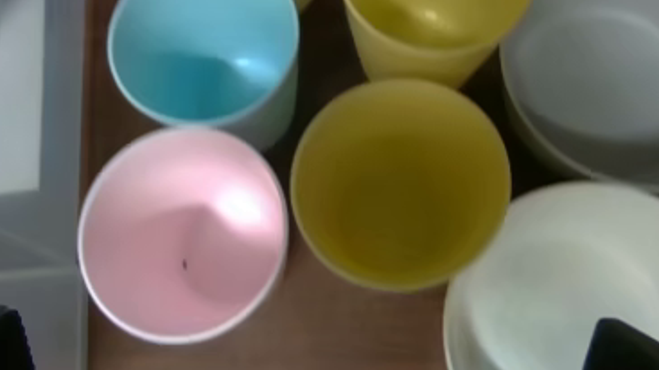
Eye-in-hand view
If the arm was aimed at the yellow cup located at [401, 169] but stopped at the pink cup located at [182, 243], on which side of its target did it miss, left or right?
left

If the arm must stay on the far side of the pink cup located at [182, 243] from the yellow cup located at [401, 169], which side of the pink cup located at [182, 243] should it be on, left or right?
left

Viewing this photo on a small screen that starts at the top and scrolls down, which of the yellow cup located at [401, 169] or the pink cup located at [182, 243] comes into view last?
the pink cup

